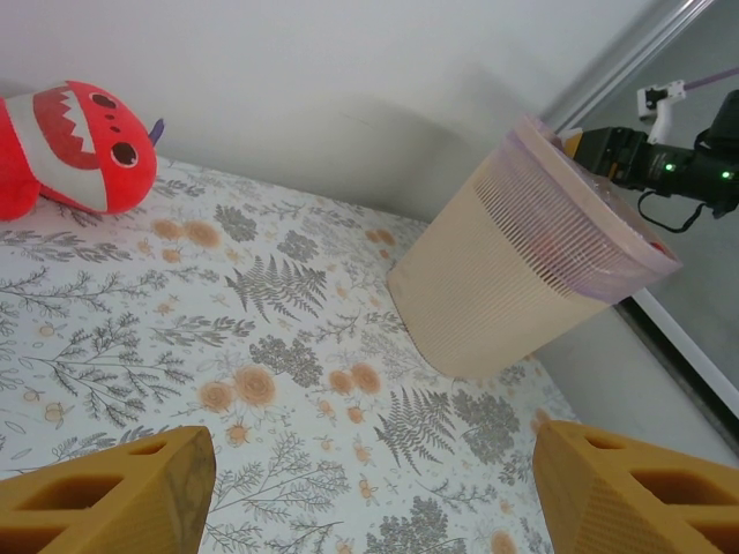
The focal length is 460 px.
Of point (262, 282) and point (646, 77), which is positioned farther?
point (646, 77)

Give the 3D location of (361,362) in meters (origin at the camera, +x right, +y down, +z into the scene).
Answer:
(-0.003, 0.103, 0.547)

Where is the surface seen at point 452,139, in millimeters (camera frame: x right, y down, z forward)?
(167, -264, 868)

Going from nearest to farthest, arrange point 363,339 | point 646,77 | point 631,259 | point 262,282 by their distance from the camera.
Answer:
point 631,259, point 262,282, point 363,339, point 646,77

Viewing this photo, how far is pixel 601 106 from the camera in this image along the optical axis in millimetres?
896

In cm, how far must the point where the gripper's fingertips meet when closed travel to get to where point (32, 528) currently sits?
5.7

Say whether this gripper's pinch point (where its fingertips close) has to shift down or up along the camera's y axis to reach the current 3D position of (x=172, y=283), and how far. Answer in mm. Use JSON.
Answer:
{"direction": "up", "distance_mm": 29}

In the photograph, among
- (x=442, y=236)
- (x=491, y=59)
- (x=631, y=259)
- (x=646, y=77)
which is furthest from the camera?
(x=646, y=77)

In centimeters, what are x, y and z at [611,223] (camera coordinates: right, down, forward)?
(24.8, -5.4, 45.4)

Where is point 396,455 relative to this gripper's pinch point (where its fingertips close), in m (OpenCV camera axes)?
(0.032, 0.155, 0.390)

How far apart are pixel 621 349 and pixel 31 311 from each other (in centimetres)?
94.0

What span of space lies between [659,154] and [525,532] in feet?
1.597

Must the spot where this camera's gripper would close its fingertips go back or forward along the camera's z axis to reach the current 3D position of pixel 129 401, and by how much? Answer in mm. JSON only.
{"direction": "forward", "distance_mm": 257}

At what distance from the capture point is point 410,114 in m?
0.770

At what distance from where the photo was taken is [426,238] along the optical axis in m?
0.650

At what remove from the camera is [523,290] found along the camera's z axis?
0.529m

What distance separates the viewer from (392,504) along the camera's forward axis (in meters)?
0.438

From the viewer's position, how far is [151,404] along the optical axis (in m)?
0.360

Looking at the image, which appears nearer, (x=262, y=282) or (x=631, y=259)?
(x=631, y=259)

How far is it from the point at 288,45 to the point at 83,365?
1.460 ft

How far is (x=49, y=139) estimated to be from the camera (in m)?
0.370

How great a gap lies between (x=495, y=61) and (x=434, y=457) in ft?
2.076

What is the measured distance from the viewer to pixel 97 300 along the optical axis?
0.387m

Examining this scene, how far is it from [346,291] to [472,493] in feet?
0.958

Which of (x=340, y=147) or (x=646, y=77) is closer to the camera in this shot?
(x=340, y=147)

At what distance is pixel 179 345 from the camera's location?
409mm

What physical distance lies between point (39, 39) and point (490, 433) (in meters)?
0.691
